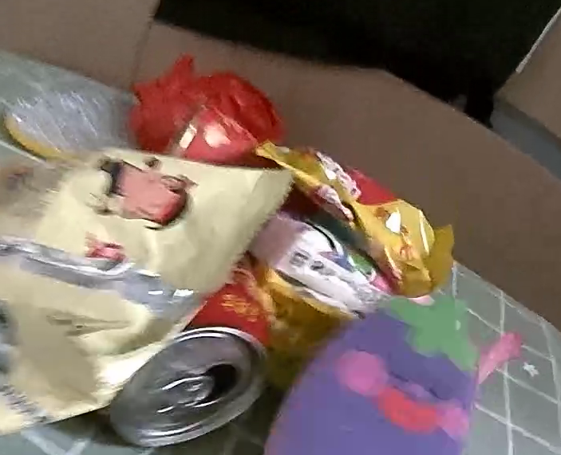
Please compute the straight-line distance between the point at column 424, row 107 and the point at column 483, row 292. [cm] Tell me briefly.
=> Approximately 15.5 centimetres.
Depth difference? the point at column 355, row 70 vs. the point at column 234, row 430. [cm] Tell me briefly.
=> That's about 19.6 centimetres.
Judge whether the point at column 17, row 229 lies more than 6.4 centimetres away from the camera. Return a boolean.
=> True
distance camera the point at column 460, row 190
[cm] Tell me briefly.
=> I'd estimate 37.9 centimetres.
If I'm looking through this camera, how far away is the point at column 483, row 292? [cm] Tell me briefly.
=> 36.8 centimetres from the camera.
